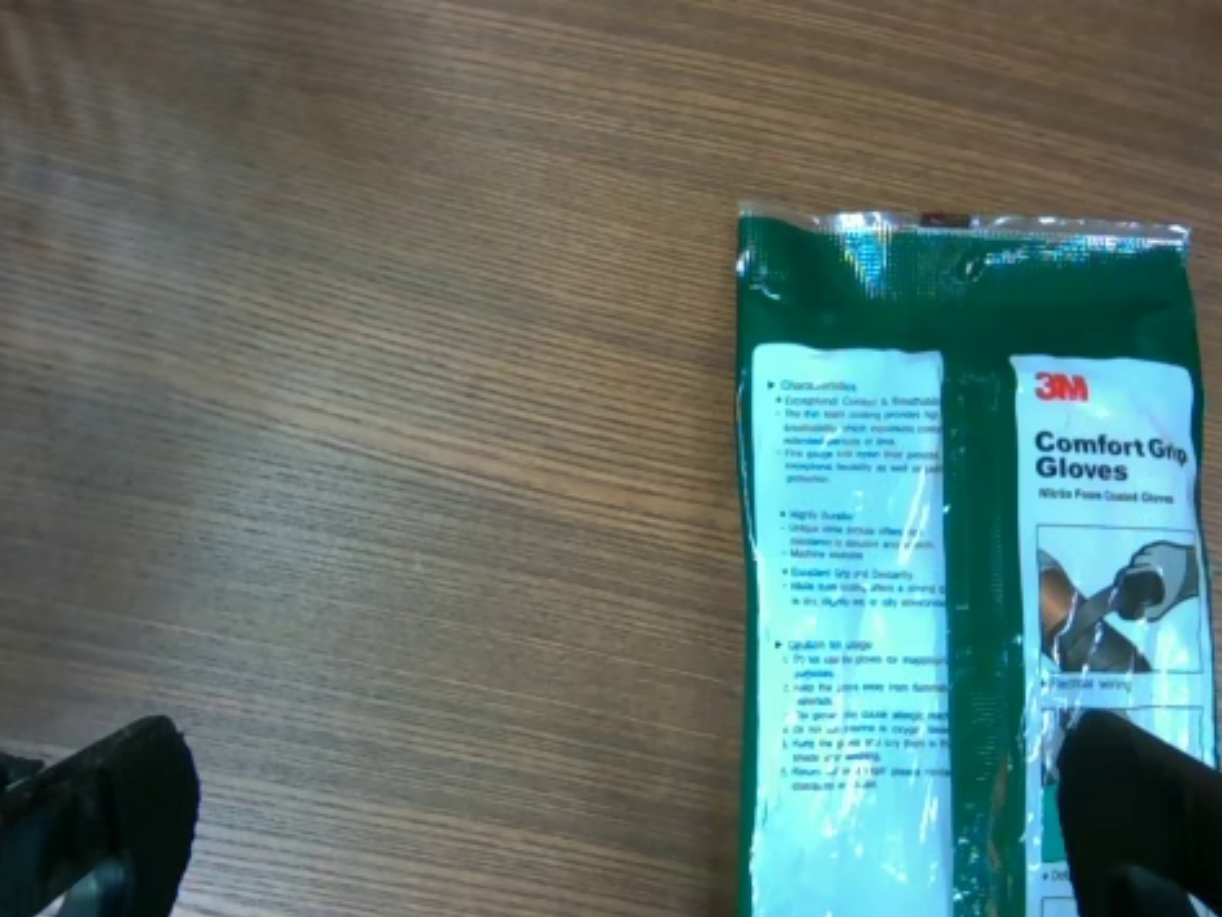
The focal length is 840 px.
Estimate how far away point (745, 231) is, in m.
0.244
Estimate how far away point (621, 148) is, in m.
0.248
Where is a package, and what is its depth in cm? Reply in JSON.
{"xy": [972, 412], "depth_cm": 22.9}
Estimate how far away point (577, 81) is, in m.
0.250
